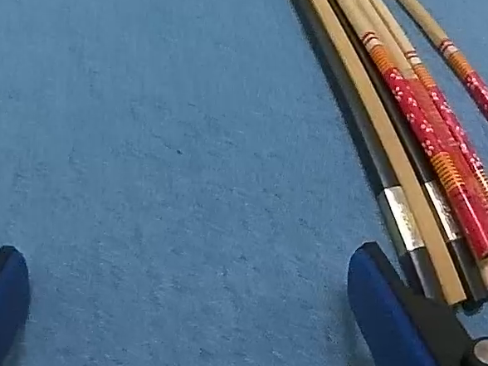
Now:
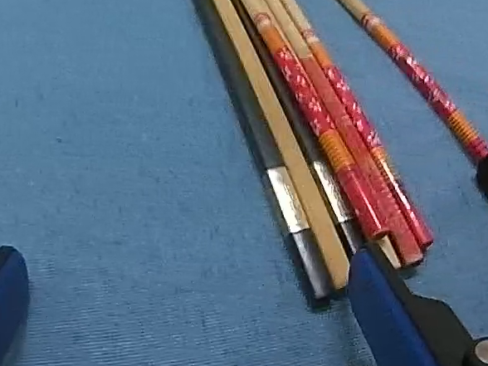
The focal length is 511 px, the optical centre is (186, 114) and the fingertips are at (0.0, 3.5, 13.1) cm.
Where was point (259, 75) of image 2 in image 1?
[370, 94]
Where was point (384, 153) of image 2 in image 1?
[486, 176]
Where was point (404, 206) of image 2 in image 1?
out of view
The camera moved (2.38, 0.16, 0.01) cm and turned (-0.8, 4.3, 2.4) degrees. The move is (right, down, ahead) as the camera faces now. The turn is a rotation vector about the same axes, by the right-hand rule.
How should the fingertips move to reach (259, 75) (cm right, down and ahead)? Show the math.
Same point in image 1: (370, 94)
Lens distortion: too large to triangulate
Estimated depth ~ 16.0 cm
Right of the camera = (x - centre x) * depth / focal length = (259 - 186) * 16.0 / 511 = 2.3 cm
Down from the camera = (y - centre y) * depth / focal length = (75 - 114) * 16.0 / 511 = -1.2 cm
From the fingertips = (right, down, depth) - fingertips = (2.3, -1.2, 16.0) - (0.0, 3.5, 13.1) = (2.3, -4.7, 2.9) cm
Between the fingers? no
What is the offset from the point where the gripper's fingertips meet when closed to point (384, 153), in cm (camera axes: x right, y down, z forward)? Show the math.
Same point in image 1: (486, 176)
Lens distortion: too large to triangulate
Estimated depth ~ 14.4 cm
Right of the camera ~ 5.9 cm
Down from the camera ~ 1.2 cm
From the fingertips = (right, down, depth) - fingertips = (5.9, 1.2, 14.4) - (0.0, 3.5, 13.1) = (5.9, -2.3, 1.3) cm
Between the fingers? no
